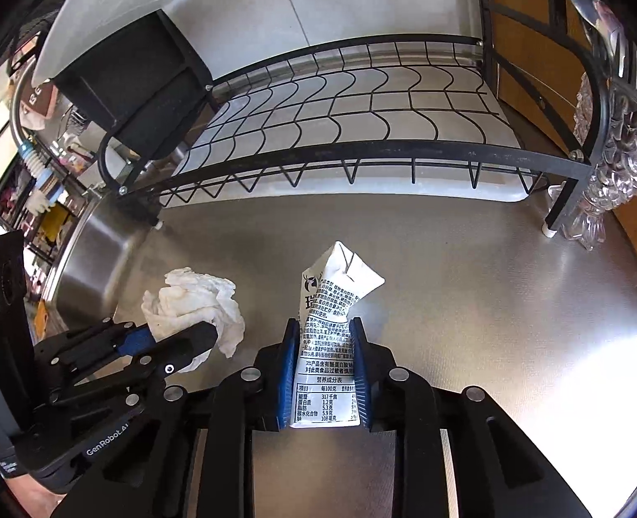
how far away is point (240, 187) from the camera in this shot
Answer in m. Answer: 0.198 m.
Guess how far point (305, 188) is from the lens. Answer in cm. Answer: 17.9 cm.
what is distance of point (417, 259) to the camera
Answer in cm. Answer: 15.8 cm.
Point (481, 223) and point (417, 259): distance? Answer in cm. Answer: 5.8 cm.
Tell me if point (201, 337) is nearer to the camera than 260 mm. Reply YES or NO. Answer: YES.
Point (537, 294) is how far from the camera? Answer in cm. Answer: 11.9 cm.
